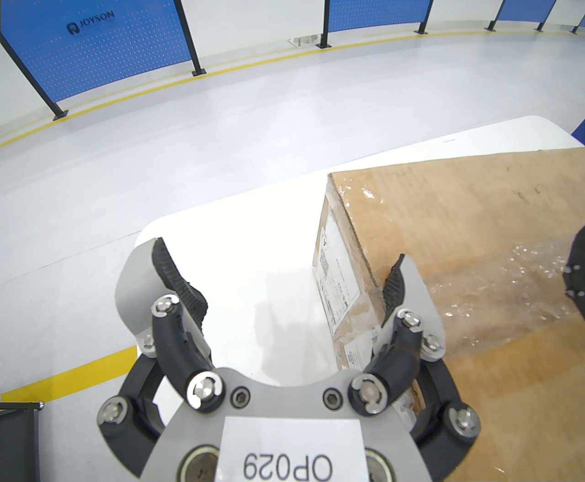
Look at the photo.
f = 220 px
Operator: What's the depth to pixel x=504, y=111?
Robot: 1.60 meters
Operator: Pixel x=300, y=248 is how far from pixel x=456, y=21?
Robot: 4.28 meters
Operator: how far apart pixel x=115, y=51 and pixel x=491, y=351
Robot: 2.94 meters
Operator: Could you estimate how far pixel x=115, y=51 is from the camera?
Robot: 1.78 meters
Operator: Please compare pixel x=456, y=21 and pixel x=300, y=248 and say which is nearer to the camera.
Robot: pixel x=300, y=248
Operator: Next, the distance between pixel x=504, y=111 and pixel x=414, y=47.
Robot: 1.31 meters
